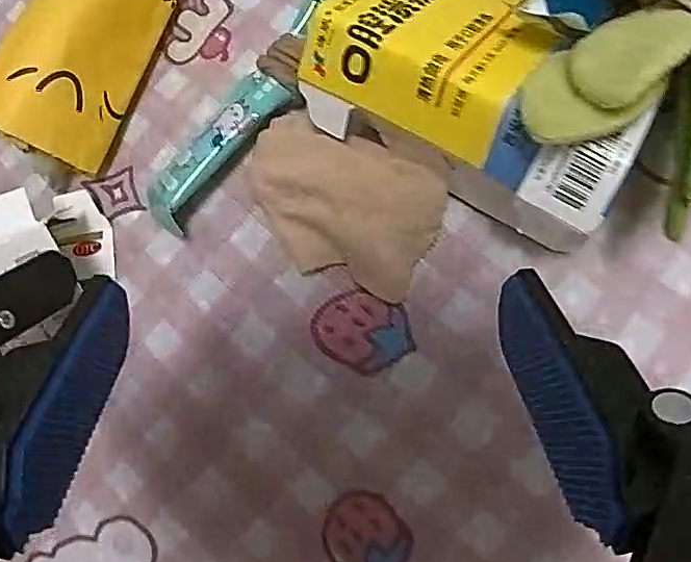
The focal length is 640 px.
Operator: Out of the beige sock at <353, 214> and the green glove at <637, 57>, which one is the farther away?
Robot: beige sock
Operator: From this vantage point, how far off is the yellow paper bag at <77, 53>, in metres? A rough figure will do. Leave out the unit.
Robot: 0.21
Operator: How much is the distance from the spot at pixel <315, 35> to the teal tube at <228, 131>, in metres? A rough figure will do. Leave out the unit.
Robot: 0.06
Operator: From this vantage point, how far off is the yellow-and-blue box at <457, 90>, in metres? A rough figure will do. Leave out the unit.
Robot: 0.15
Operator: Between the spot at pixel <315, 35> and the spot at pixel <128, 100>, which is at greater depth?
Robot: spot at pixel <128, 100>
